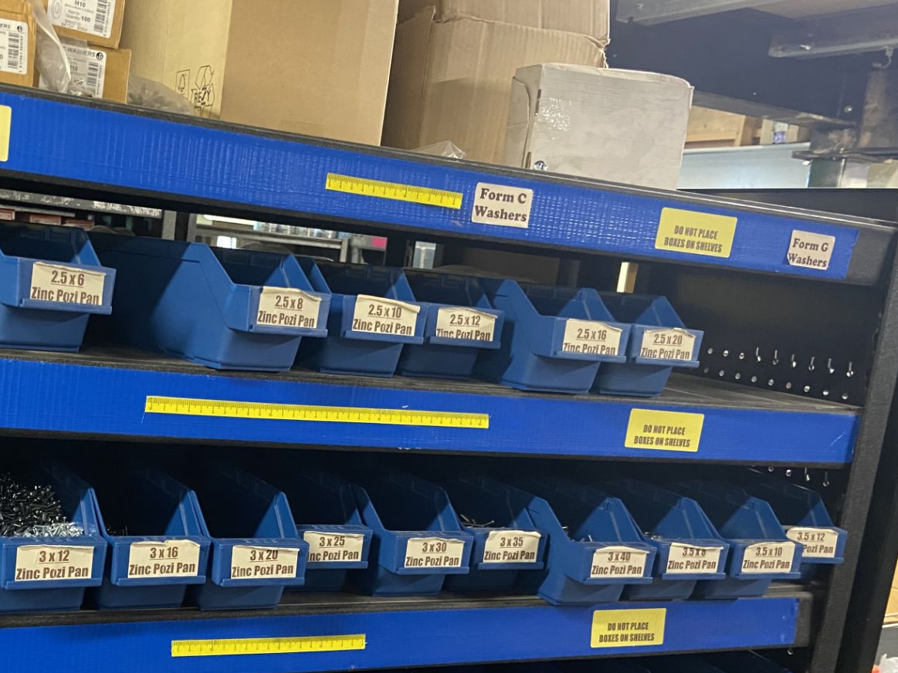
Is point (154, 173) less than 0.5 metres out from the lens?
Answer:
No.
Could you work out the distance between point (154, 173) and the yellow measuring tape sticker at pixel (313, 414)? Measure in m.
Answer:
0.24 metres.
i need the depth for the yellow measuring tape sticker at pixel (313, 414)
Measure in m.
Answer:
1.22 metres.
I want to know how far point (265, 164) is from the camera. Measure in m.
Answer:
1.18 metres.
